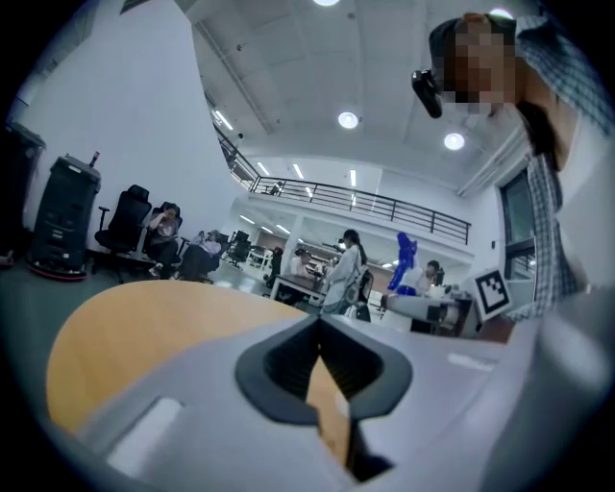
From the viewpoint of this shot, is the spot at (430, 240) under 5 m away? Answer yes or no.
Answer:
Yes.
What's the camera depth reading for the spot at (354, 121) (meters)? Reply in plain English.
Answer:
The estimated depth of the spot at (354, 121) from the camera is 2.47 m.
How far into the scene is the spot at (365, 153), counting from the camera (meters)? Reply in plain English.
Answer:
Looking through the camera, the spot at (365, 153) is about 3.29 m away.
Tell me how far into the scene the spot at (306, 164) sits, measured from the camera. I need it in meters. Reply in plain English.
Answer:
From the viewpoint of this photo, the spot at (306, 164) is 4.41 m away.
In three-dimensional space, how far apart are the spot at (236, 135) and the spot at (354, 121) (meters)? Reply in plain English.
Answer:
The estimated distance from the spot at (354, 121) to the spot at (236, 135) is 3.72 m.
Would the spot at (236, 135) be more than 3 m from the camera in this shot? Answer yes or no.
Answer:
Yes.
Tell me how far into the scene the spot at (390, 168) sits, measured from the camera. I need it in meters. Reply in plain English.
Answer:
Relative to the camera, the spot at (390, 168) sits at a depth of 3.14 m.
